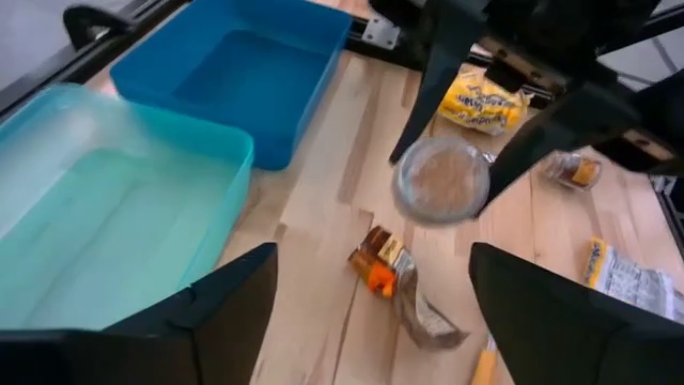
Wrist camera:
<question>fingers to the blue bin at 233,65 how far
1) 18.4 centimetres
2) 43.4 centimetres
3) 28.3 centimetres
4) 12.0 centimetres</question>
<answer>2</answer>
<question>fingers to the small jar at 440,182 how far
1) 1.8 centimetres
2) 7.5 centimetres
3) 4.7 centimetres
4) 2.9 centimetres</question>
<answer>3</answer>
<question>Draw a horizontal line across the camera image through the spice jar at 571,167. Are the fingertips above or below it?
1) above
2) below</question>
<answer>2</answer>
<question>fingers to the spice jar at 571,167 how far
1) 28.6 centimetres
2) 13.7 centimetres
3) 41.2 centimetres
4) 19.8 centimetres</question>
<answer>3</answer>
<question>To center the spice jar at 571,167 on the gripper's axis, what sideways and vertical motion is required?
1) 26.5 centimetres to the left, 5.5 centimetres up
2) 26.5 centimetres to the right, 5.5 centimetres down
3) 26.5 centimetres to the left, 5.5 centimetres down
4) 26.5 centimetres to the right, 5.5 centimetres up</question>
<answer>2</answer>
